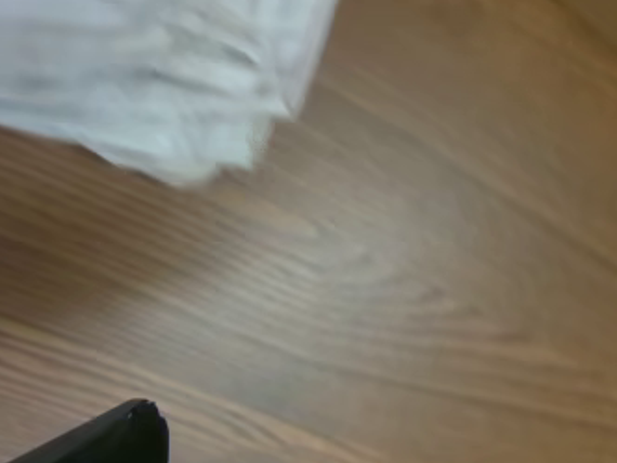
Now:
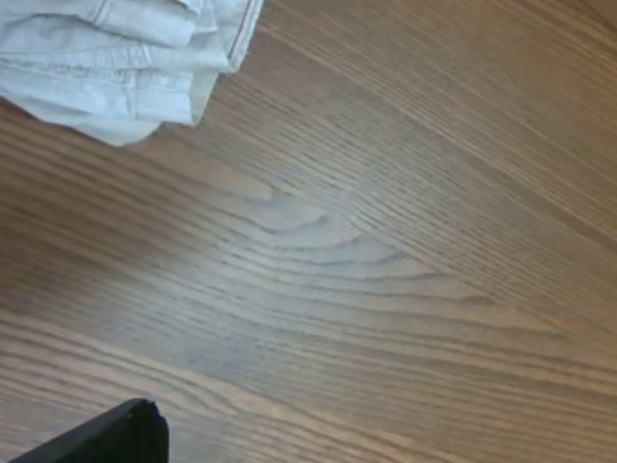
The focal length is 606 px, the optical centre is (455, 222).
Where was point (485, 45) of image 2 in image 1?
[522, 90]
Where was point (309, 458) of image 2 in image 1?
out of view
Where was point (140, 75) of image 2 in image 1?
[204, 121]
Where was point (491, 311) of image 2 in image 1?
[526, 349]
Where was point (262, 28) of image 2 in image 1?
[317, 78]
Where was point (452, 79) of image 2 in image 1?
[490, 122]
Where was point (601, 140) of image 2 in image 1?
out of view
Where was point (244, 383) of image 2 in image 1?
[288, 417]
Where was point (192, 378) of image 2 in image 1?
[239, 411]
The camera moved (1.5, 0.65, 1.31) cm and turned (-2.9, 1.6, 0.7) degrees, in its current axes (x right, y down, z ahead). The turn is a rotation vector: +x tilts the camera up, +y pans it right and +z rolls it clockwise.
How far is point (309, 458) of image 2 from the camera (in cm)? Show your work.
In image 1: out of view, so can't triangulate
Estimated depth ≈ 40.4 cm
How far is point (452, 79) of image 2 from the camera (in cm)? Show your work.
In image 1: (490, 122)
Lens distortion: small
Corrected for the turn = (490, 122) rotated by (2.9, -1.6, -0.7) degrees = (472, 90)
Shift in x = 472 − 452 = 20 px
Pixels from centre = 472 − 455 = 17 px
Depth = (focal length × move right − pixels from centre × move ahead) ÷ shift = (606 × 1.5 − 17 × 1.31) ÷ 20 = (909 − 22.27) ÷ 20 = 886.73 ÷ 20 = 44.3 cm
